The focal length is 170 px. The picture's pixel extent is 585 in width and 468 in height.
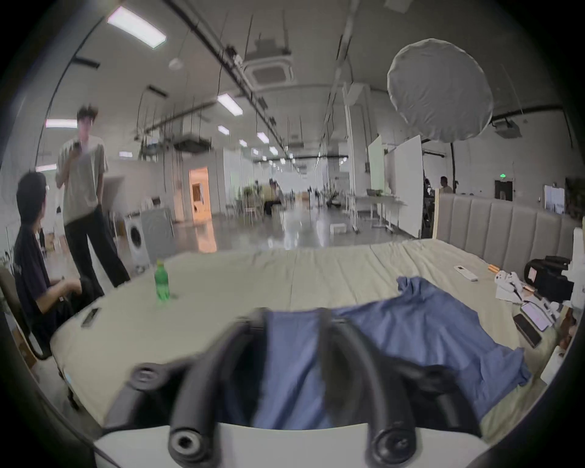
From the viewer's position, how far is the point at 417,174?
2.32 meters

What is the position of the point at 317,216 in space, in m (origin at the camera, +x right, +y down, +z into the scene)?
(0.800, -0.599, 5.615)

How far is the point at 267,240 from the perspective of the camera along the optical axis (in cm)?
336.3

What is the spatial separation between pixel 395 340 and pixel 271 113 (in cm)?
832.1

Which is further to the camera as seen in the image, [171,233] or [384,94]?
[384,94]

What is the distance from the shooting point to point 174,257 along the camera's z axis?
1056 millimetres

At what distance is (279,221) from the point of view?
5.12 meters

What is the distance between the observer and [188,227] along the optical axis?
210.28 inches

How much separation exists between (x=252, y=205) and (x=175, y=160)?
455.4cm

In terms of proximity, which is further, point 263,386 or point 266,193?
point 266,193

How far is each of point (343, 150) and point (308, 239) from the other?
5543mm

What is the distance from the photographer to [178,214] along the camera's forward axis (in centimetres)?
656.1

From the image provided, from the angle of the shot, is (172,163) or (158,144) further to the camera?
(172,163)

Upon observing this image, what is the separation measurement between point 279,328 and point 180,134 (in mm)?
7699

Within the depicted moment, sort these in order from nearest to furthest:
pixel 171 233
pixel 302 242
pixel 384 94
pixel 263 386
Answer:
pixel 263 386 → pixel 171 233 → pixel 302 242 → pixel 384 94

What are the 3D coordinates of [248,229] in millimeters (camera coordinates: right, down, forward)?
(-1188, -146, 4510)

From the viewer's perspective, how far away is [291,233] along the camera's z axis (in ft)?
12.36

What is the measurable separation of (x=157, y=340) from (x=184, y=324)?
10.4cm

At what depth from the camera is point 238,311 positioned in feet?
1.67

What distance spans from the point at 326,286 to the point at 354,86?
462.8 cm

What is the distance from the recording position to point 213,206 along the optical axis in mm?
6928

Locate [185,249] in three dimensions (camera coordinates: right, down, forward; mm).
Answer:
(-2222, 301, 3132)

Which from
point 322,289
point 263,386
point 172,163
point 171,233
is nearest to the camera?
point 263,386
